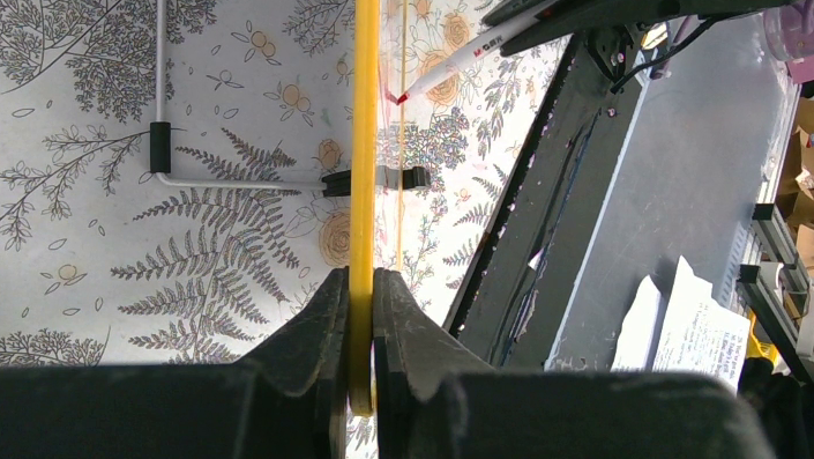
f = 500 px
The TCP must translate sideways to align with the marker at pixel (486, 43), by 55 mm to the right.
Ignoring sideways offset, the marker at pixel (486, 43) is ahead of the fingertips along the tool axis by 136 mm.
